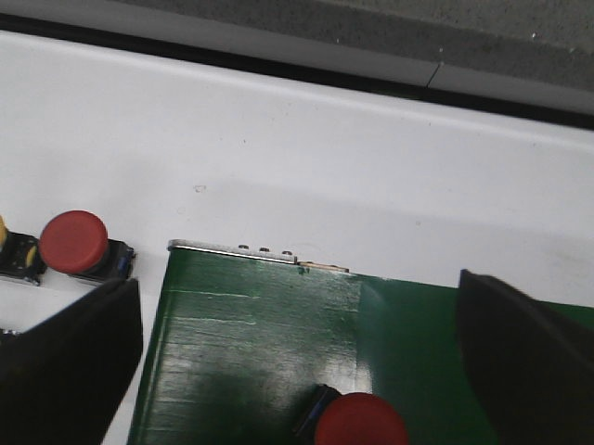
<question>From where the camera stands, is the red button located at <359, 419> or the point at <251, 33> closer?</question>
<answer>red button located at <359, 419></answer>
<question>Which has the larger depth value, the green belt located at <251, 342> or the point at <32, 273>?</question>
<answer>point at <32, 273></answer>
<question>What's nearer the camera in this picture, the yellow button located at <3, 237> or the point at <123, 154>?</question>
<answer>yellow button located at <3, 237></answer>
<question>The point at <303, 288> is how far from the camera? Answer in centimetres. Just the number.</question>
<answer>27.5</answer>
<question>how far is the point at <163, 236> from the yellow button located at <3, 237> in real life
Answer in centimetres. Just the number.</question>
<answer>10.6</answer>
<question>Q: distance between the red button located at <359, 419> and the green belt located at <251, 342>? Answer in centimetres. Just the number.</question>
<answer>9.3</answer>
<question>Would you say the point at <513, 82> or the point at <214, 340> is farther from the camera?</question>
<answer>point at <513, 82></answer>
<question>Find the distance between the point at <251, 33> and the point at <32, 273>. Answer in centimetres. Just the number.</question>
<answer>23.9</answer>
